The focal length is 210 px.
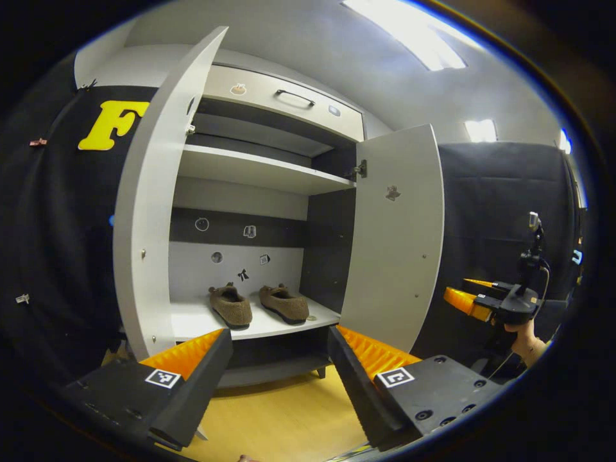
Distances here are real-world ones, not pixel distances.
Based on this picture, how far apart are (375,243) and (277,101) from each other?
50.2 cm

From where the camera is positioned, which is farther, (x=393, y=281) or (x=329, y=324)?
(x=329, y=324)

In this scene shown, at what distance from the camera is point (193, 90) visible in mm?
198

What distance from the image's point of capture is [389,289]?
458 millimetres

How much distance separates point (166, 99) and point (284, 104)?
43.9cm

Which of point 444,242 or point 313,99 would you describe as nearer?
point 313,99

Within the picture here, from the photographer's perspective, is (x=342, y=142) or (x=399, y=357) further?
(x=342, y=142)

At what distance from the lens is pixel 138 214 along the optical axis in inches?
4.58

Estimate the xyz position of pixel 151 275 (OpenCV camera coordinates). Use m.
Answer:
(-0.167, 0.056, 0.170)

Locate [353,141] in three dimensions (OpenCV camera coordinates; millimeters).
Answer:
(157, -326, 596)

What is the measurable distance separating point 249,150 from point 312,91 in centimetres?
33.3

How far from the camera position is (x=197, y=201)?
0.576 m

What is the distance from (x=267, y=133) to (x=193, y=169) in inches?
10.60

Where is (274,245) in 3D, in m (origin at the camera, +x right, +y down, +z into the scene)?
(-0.119, 0.060, 0.735)

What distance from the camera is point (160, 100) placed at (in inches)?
4.04

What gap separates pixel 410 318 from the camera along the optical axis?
39.1cm

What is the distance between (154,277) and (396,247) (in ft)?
1.572

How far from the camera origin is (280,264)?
29.61 inches

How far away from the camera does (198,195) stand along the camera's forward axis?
578mm

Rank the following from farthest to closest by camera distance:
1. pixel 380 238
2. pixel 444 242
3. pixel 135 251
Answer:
1. pixel 444 242
2. pixel 380 238
3. pixel 135 251

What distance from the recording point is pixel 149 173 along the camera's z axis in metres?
0.128

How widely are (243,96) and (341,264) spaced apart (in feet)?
1.995

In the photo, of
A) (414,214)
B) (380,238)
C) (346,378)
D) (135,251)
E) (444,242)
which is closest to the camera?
(346,378)
